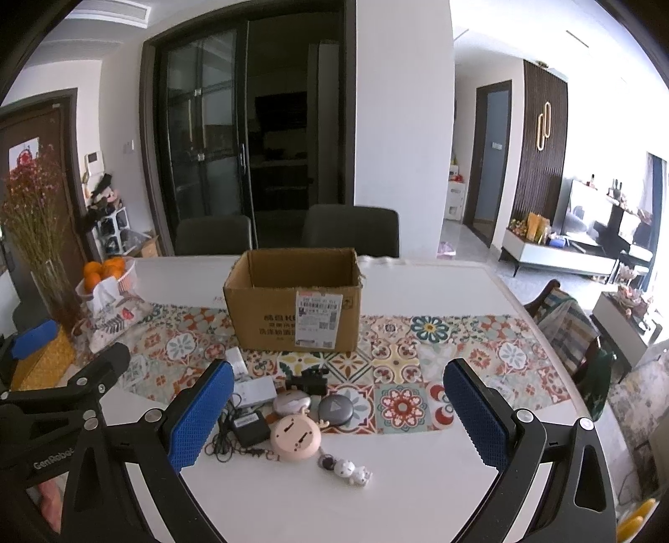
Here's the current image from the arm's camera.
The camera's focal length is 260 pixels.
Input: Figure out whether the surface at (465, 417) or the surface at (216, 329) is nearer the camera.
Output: the surface at (465, 417)
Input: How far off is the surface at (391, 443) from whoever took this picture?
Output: approximately 33.2 centimeters
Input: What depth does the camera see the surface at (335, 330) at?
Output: approximately 45.4 centimeters
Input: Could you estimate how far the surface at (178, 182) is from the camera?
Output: approximately 159.0 centimeters
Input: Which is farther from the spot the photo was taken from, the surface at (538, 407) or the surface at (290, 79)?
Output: the surface at (290, 79)
